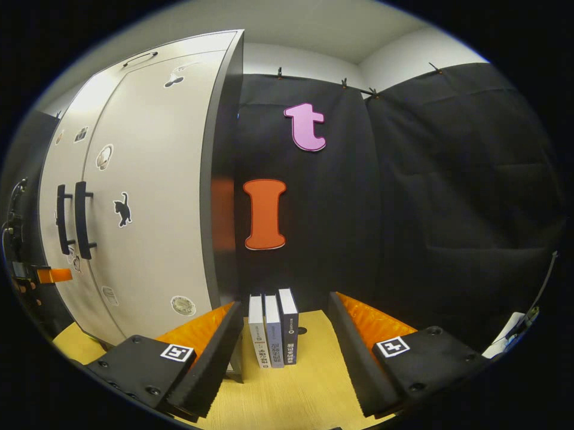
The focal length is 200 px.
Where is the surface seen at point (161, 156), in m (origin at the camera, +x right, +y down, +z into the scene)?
(-0.190, -0.102, 0.231)

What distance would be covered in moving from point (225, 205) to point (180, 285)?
0.686 feet

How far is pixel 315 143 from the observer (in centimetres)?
78.0

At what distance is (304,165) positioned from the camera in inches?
30.29

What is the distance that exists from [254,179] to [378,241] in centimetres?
62.8

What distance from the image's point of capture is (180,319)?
24.3 centimetres

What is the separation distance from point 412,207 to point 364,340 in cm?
78.7

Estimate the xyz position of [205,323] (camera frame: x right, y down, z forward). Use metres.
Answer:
(-0.052, 0.080, 0.097)

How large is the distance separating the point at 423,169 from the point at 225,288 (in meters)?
0.834

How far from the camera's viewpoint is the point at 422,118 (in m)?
0.572

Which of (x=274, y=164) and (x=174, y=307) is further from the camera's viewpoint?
(x=274, y=164)

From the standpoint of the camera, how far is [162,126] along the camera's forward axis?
227 millimetres

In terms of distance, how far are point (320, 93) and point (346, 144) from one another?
36.7 centimetres

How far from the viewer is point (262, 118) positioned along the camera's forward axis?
0.756m

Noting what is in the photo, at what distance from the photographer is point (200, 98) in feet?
0.793

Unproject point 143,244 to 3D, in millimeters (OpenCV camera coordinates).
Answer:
(-219, 50, 227)

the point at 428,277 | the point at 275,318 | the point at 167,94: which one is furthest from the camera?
the point at 428,277

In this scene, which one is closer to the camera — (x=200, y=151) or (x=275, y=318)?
(x=200, y=151)

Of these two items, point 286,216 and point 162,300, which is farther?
point 286,216

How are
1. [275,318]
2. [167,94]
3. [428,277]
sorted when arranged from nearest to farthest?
1. [167,94]
2. [275,318]
3. [428,277]

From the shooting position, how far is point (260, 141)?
74.9 centimetres

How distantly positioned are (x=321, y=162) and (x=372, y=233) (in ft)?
1.378

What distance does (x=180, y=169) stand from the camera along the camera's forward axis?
0.794 feet
